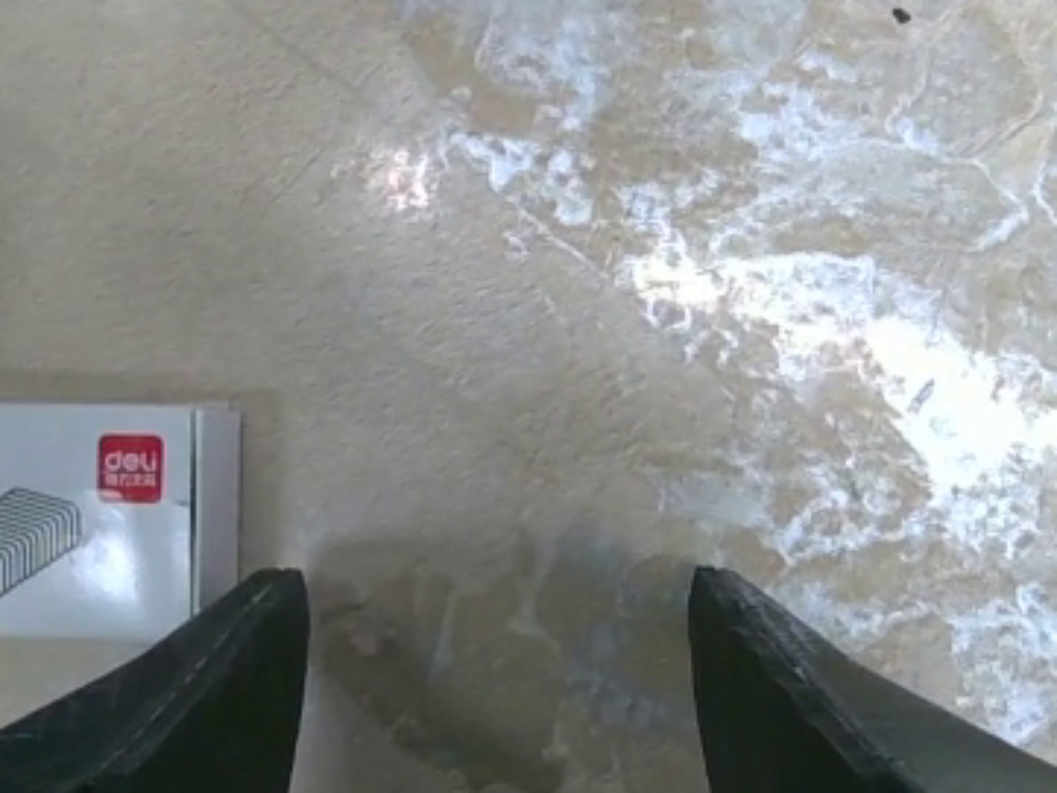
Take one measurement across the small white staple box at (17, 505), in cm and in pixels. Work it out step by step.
Actual size ≈ 2.9 cm
Edge pixels: (15, 633), (20, 405)
Size in the image = sqrt((20 - 15)^2 + (633 - 405)^2) = 228 px
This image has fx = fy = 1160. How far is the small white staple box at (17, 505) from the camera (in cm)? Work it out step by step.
Depth = focal length * actual size / size in the image = 1160 * 2.9 / 228 = 14.8 cm
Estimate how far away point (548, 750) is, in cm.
15.5
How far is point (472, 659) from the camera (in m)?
0.156
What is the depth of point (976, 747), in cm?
8.8
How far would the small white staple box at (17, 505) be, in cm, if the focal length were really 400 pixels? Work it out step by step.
Depth = focal length * actual size / size in the image = 400 * 2.9 / 228 = 5.1 cm
